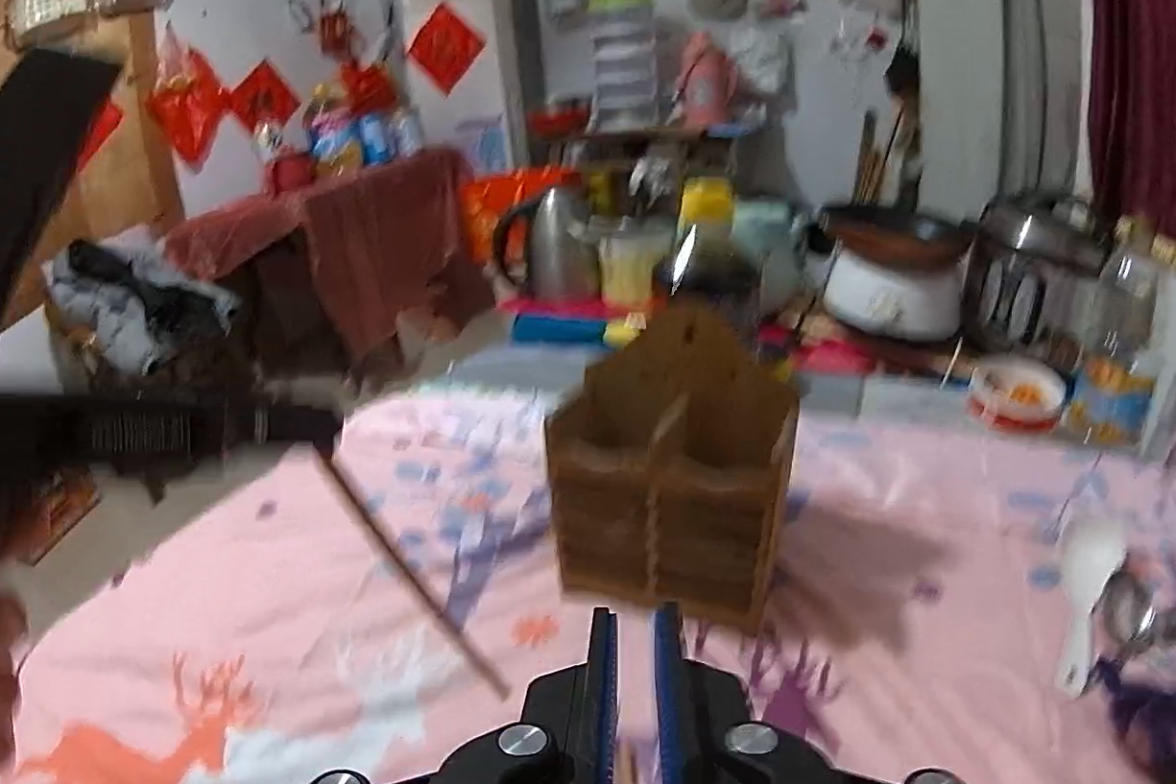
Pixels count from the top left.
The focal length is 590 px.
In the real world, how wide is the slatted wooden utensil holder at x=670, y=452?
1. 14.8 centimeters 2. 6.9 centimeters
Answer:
1
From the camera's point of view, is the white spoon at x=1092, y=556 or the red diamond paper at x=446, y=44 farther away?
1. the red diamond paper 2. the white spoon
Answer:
1
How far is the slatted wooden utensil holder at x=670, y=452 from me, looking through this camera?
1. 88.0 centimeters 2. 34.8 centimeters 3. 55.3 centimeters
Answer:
2
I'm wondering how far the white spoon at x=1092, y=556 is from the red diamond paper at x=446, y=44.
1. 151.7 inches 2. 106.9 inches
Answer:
2
